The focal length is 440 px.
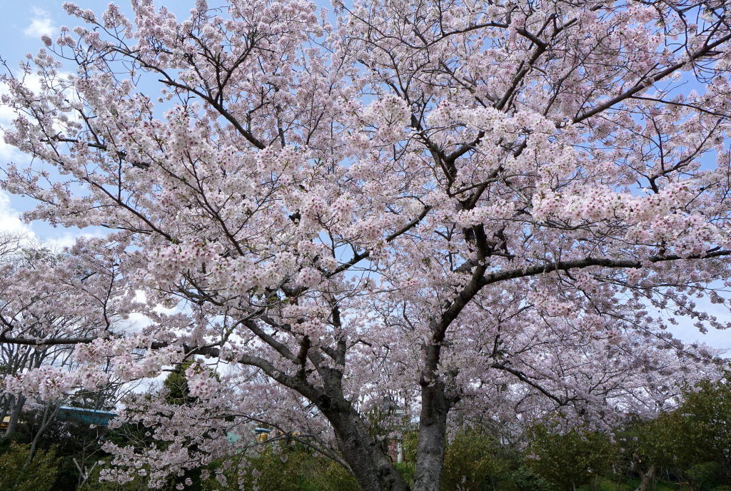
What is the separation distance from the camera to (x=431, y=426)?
6246 millimetres

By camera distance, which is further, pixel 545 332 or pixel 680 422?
pixel 680 422

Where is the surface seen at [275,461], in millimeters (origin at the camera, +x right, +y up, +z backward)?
(-2174, -5225, -10806)

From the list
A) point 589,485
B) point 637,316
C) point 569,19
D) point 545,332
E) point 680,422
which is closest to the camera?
point 569,19

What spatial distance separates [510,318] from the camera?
7572mm

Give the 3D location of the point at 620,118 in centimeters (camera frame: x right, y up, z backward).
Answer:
(361, 181, -619)

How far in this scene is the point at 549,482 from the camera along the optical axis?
48.1ft

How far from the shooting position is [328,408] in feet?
18.5

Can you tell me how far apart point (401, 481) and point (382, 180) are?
3886mm

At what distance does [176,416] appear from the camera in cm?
684

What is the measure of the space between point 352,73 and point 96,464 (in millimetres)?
11799

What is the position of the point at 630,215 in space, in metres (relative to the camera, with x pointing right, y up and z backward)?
(1.90, 0.21, -3.15)

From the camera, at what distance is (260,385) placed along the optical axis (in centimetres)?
853

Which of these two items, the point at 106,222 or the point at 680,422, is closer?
the point at 106,222

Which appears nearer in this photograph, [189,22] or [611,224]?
[611,224]

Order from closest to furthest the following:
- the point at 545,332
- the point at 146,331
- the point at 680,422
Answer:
1. the point at 146,331
2. the point at 545,332
3. the point at 680,422

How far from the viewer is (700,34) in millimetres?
4651

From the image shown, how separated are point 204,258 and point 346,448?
3517mm

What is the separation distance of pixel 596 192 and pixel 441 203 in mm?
1845

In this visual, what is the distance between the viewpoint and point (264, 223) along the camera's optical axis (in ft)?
15.4

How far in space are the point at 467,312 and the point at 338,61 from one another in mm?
4901

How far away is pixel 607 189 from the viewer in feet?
11.4

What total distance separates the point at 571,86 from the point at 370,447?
5.39 meters
